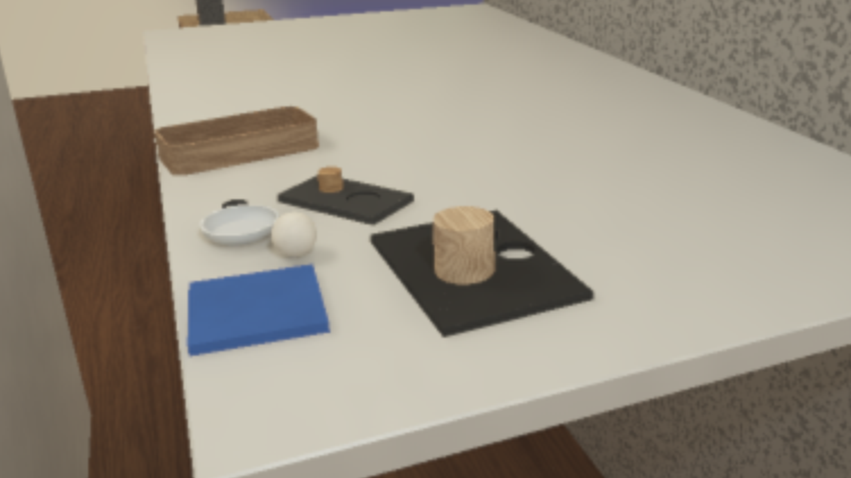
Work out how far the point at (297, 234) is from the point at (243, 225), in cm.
10
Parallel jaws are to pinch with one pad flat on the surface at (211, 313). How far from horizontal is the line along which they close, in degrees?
90
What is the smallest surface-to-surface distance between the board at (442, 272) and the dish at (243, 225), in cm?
9
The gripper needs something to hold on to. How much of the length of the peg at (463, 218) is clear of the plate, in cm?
5
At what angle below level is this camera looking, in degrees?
25
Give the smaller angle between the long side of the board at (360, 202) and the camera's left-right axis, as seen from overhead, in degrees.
34
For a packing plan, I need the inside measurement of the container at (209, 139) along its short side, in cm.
8
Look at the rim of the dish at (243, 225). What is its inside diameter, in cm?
7
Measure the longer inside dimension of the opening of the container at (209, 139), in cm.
17
